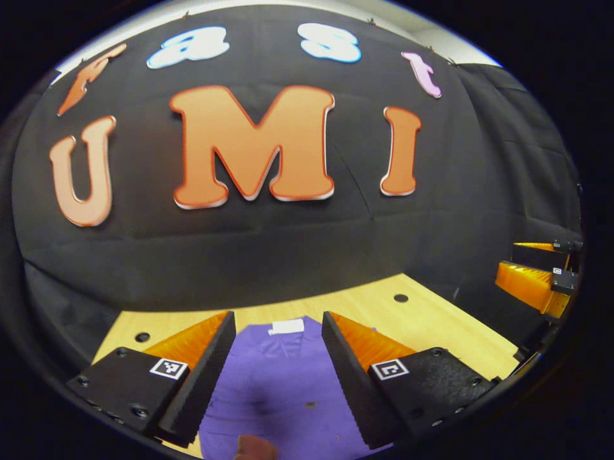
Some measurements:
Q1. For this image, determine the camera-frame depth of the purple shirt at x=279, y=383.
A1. about 13.0 inches

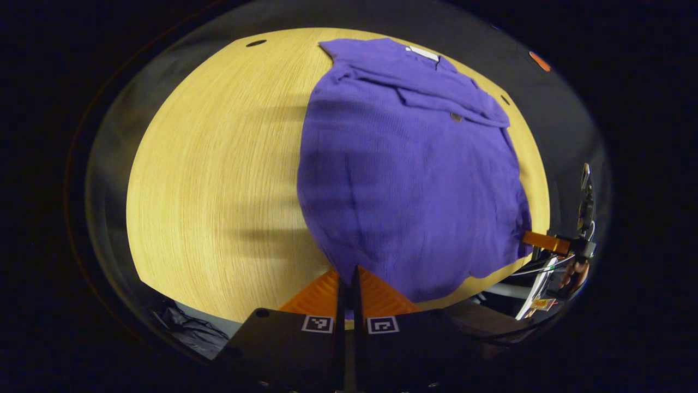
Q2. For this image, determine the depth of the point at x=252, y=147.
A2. about 6.7 inches

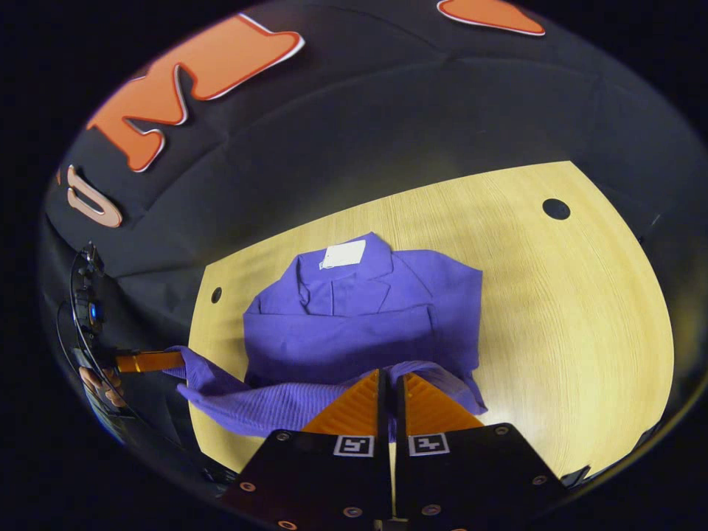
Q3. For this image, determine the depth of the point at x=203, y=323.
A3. about 22.4 inches

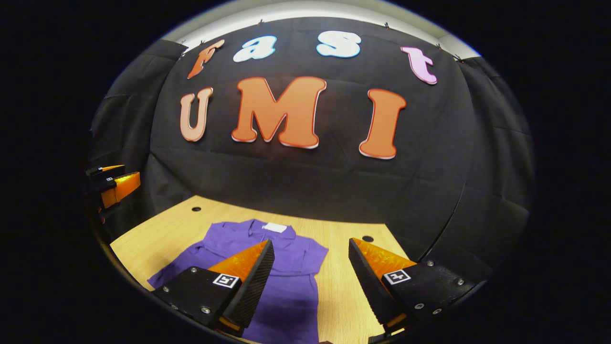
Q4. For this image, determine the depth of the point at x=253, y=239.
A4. about 19.4 inches

